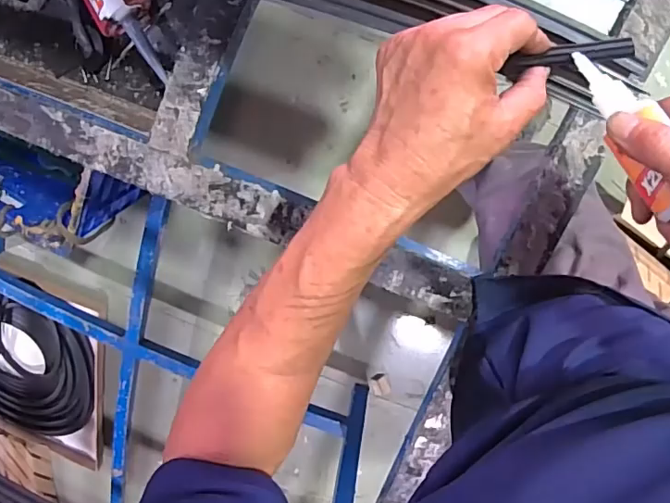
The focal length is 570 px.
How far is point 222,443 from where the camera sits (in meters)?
0.318

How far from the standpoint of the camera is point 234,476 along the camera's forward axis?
12.74 inches

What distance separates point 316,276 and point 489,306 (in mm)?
239

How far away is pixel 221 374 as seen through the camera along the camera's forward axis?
1.091 ft

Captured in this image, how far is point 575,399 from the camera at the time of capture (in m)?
0.320

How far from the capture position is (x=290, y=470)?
1592 mm

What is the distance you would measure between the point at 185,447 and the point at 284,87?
1073 mm

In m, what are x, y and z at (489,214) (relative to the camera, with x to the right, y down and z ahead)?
(0.197, -0.048, 0.717)

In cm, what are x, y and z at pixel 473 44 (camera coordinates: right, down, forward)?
(6.2, -10.3, 26.3)

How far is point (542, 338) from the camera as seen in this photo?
1.397ft

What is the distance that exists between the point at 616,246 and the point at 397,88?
37.1cm

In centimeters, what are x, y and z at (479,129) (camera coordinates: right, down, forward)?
(7.1, -6.3, 28.0)

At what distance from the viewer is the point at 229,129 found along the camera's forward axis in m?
1.397

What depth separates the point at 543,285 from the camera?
48.7 cm

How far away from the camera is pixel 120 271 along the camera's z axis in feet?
4.712
